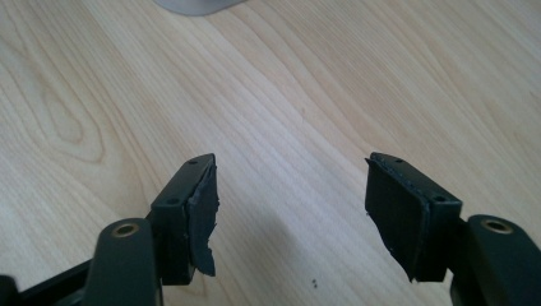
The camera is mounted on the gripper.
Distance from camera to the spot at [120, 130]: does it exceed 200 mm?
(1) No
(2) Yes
(1) No
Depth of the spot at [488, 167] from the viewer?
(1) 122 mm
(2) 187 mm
(2) 187 mm
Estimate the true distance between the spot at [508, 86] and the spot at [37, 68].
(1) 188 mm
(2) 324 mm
(2) 324 mm
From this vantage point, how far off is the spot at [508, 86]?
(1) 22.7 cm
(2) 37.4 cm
(1) 22.7 cm
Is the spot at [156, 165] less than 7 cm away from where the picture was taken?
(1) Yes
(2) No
(2) No
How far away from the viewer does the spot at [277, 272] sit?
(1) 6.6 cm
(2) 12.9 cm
(2) 12.9 cm
